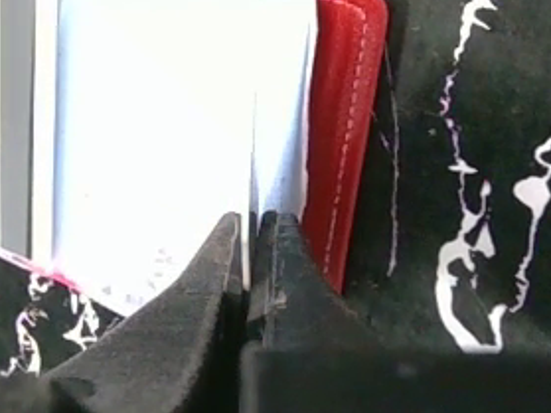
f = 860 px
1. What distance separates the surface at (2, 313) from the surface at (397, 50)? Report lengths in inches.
6.7 inches.
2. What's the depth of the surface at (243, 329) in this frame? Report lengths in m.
0.094 meters.
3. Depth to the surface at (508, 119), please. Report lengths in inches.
6.4 inches.
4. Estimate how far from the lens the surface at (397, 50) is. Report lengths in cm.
17.3 centimeters.
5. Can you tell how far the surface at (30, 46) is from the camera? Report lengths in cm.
21.8 centimeters.
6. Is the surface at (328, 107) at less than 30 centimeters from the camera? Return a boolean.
True
